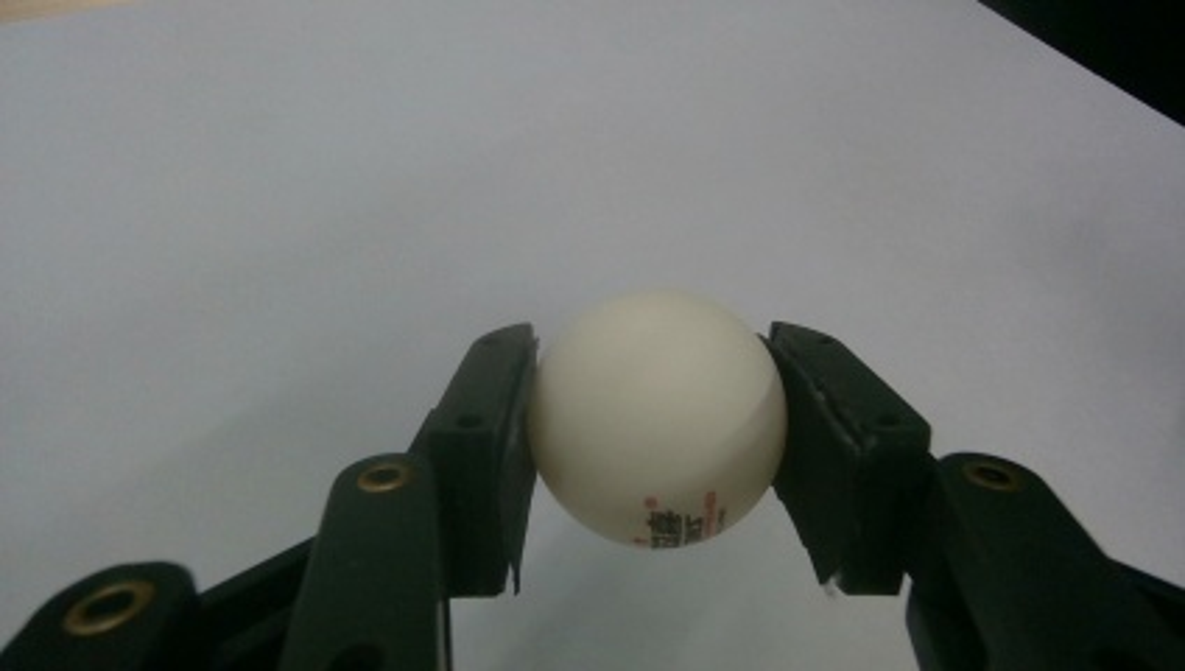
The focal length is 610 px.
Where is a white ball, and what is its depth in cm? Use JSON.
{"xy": [655, 415], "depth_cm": 6.7}
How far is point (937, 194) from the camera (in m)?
0.279
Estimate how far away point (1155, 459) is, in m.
0.219
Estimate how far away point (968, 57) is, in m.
0.362
